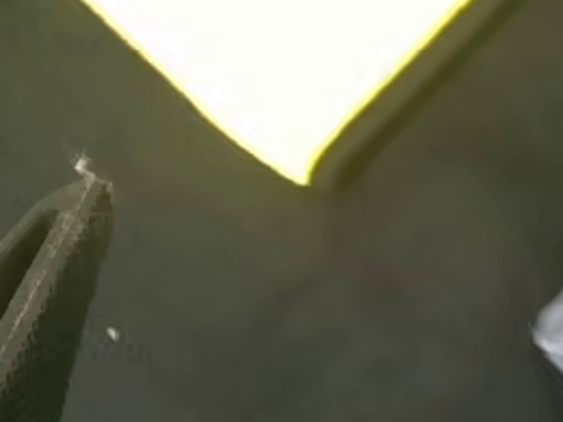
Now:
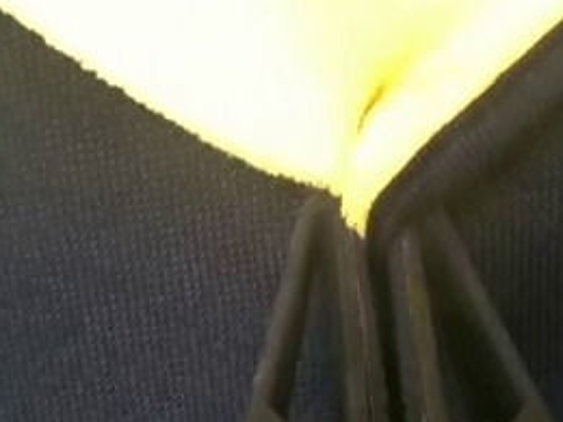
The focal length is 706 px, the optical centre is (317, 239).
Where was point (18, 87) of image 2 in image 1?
[87, 51]
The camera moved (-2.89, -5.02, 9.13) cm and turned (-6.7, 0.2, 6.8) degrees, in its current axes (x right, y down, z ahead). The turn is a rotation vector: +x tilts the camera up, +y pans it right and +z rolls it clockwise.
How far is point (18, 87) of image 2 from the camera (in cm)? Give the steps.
Match in image 1: (87, 51)
Lens distortion: small
Corrected for the turn = (87, 51) rotated by (6.7, -0.2, -6.8) degrees = (49, -10)
Disparity in y = -10 − 87 = -97 px
Pixels from centre = -10 − 239 = -249 px
Depth = (focal length × move down − pixels from centre × move ahead) ÷ disparity = (706 × (-5.02) − (-249) × 9.13) ÷ (-97) = (-3544.12 − (-2273.37)) ÷ (-97) = -1270.75 ÷ (-97) = 13.1 cm
